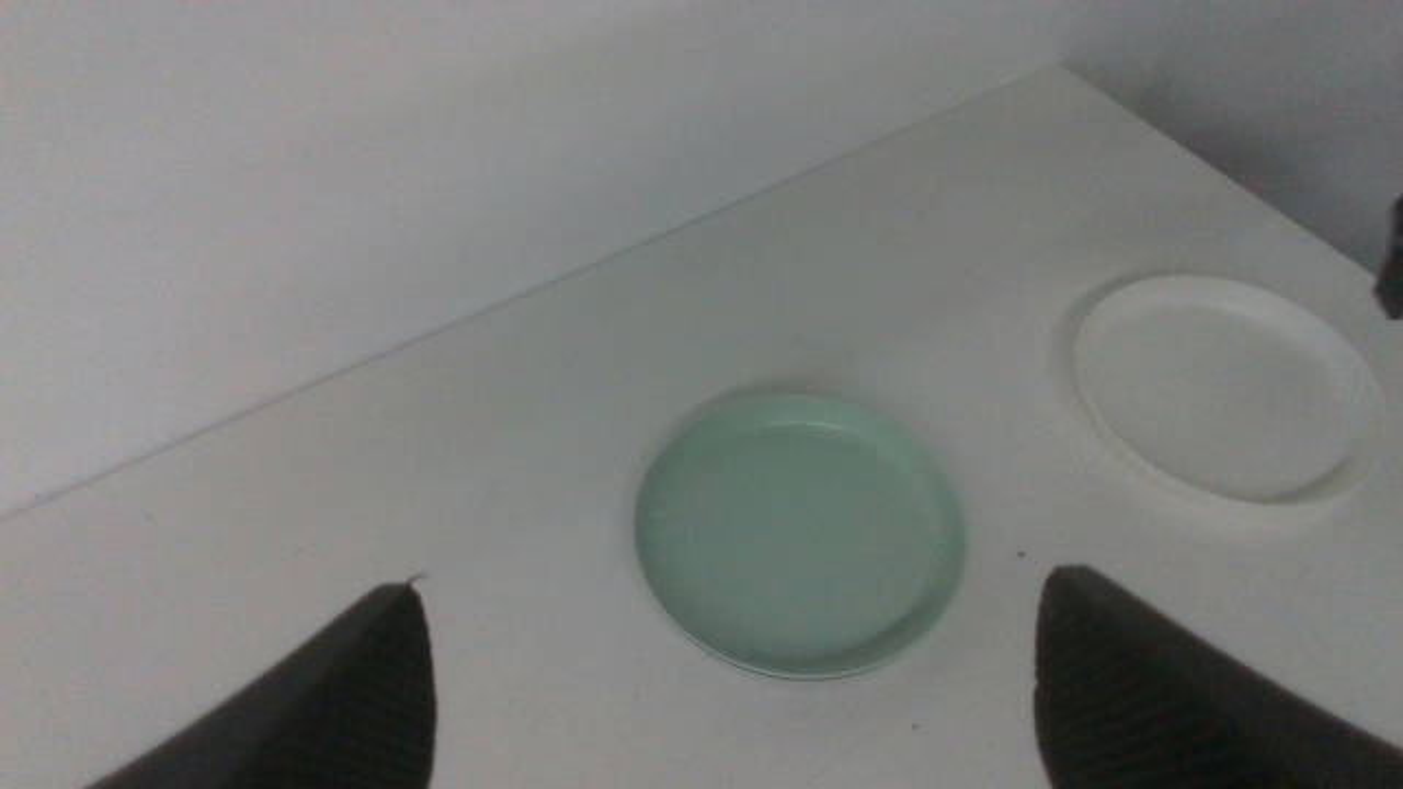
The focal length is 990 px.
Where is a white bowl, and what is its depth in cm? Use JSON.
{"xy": [1213, 384], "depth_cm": 63.0}
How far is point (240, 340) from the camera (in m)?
0.605
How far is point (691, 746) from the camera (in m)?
0.506
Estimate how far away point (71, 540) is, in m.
0.591
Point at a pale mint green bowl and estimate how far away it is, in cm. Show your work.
Position in the image: (801, 533)
Endpoints: (688, 422), (908, 643)
Apparent size = √((908 - 688)² + (643 - 422)²) = 312 px
True size ≈ 18.5 cm
Depth = focal length · true size / apparent size = 990 · 18.5 / 312 = 58.7 cm
